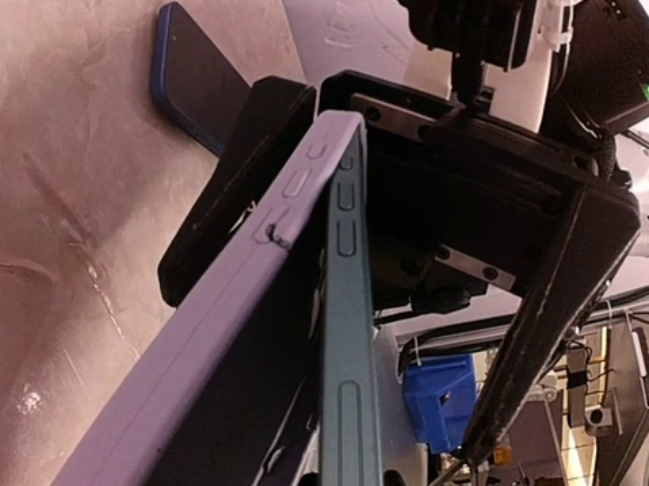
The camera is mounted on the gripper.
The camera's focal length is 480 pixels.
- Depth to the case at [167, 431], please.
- The distance from the camera to the case at [167, 431] is 5.8 centimetres.
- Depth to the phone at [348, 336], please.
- The distance from the camera to the phone at [348, 336] is 6.9 centimetres.
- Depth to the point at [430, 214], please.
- The distance from the camera to the point at [430, 214] is 16.2 centimetres.
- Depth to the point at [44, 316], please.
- The distance from the camera to the point at [44, 316] is 13.7 centimetres.
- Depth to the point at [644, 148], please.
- The distance from the camera to the point at [644, 148] is 27.5 centimetres.
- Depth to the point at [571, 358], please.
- The distance from the camera to the point at [571, 358] is 70.6 centimetres.
